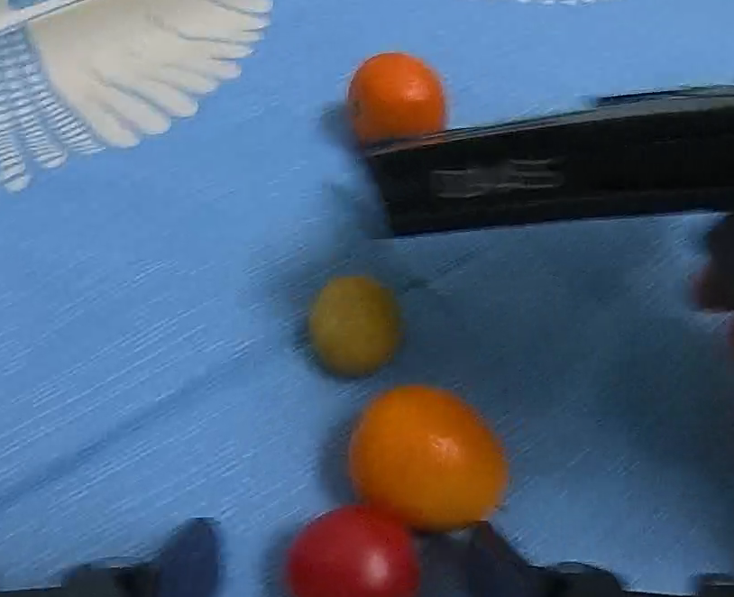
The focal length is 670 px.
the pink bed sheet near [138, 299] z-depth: No pink bed sheet in this image.
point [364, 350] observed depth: 18 centimetres.
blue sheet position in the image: [5, 400]
